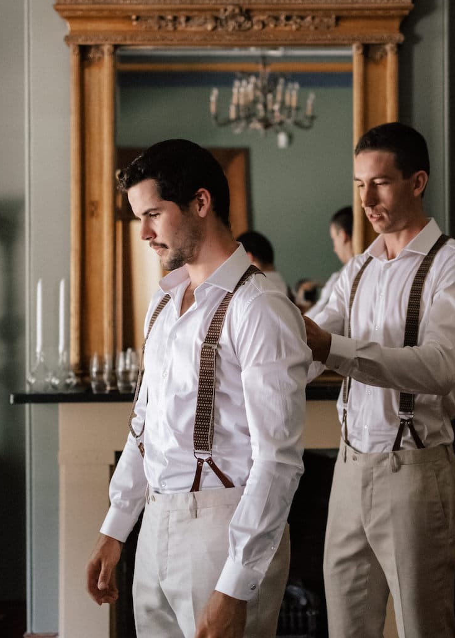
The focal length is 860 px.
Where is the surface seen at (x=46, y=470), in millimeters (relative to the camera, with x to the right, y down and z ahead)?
(-664, 555, 3240)

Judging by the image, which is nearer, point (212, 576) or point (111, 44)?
point (212, 576)

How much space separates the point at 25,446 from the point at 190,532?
2.10m

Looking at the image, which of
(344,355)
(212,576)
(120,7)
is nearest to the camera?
(212,576)

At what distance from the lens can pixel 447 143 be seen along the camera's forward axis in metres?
3.16

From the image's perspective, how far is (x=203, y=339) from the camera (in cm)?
162

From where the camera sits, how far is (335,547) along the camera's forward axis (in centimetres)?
229

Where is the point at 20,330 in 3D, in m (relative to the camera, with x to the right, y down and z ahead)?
(-0.85, 0.05, 3.60)

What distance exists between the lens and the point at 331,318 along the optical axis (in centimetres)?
243

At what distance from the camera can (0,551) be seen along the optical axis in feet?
12.0

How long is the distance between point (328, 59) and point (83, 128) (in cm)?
95

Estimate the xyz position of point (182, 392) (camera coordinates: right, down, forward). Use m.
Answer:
(-0.08, 0.14, 1.62)

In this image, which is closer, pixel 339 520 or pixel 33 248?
pixel 339 520

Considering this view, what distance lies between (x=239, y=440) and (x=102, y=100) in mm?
1920

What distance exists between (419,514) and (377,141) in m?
0.96

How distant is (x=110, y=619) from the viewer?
3.11m

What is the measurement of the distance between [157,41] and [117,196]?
1.93ft

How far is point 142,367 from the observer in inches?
73.3

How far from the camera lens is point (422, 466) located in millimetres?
2160

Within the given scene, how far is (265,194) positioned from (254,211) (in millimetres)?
79

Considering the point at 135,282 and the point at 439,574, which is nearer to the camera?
the point at 439,574

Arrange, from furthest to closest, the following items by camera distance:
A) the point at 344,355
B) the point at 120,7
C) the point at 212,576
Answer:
the point at 120,7 > the point at 344,355 > the point at 212,576

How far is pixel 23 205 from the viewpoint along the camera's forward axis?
11.8ft
